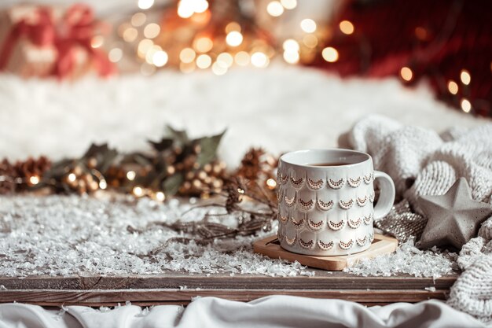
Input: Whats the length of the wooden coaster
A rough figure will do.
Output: Around 13 cm long.
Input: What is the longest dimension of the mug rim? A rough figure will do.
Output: Maybe 9 cm.
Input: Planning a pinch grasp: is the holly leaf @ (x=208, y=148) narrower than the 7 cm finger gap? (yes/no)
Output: Yes.
